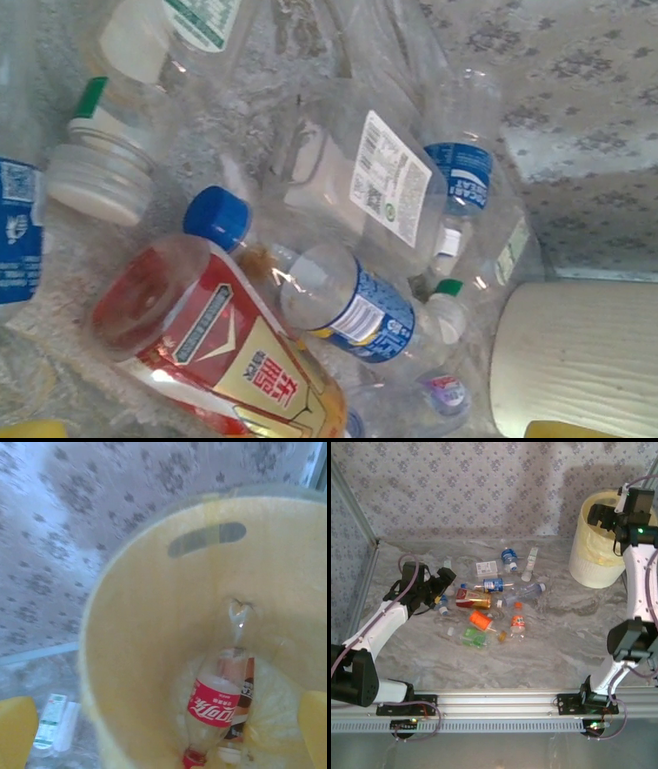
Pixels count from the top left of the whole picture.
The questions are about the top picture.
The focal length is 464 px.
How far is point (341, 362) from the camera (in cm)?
36.2
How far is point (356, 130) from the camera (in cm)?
27.2
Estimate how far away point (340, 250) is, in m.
0.27
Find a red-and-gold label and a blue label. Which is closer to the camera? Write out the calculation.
Red-and-gold label: at (222, 356), depth ~ 19.5 cm
Blue label: at (378, 327), depth ~ 29.0 cm
Compare the depths: 19.5 < 29.0
Closer: red-and-gold label
